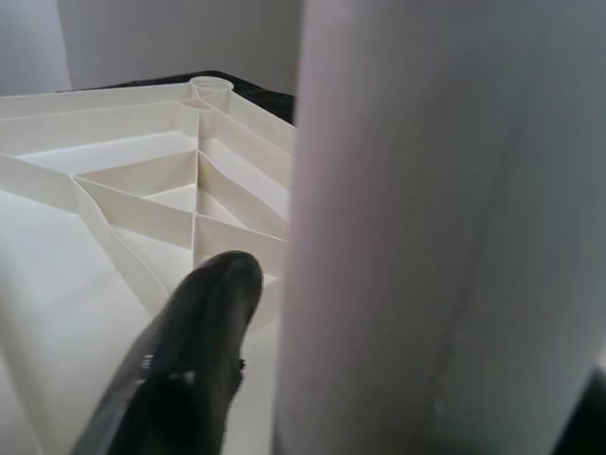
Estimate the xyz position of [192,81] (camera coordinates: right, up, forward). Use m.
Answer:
(-0.114, 0.145, 0.391)

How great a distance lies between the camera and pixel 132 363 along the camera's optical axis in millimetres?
62

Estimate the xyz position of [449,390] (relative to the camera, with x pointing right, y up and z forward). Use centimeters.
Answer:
(2.0, -2.3, 5.1)

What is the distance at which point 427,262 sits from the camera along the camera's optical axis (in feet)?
0.16

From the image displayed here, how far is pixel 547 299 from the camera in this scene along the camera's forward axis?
5.0cm

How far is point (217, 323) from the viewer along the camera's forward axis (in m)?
0.07

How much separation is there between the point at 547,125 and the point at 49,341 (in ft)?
0.62

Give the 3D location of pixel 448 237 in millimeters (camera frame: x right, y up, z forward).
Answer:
(18, -2, 48)

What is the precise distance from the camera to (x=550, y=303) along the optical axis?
0.166 ft

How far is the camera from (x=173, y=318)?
0.07m

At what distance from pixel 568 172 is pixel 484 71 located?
0.02 m

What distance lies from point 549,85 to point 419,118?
1.4 cm

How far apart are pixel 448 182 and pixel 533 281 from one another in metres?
0.02

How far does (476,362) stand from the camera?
0.166 feet

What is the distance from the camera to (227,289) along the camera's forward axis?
7.8 centimetres

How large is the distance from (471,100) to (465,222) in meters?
0.02

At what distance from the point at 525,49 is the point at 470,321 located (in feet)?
0.11

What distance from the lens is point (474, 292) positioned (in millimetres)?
48
